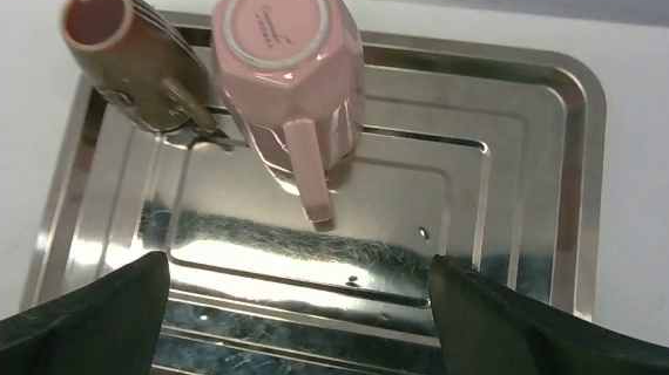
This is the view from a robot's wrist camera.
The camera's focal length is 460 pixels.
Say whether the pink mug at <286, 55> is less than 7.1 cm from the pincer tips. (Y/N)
N

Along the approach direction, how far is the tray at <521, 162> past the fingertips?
About 0.130 m, forward only.

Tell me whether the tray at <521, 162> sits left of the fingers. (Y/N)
N

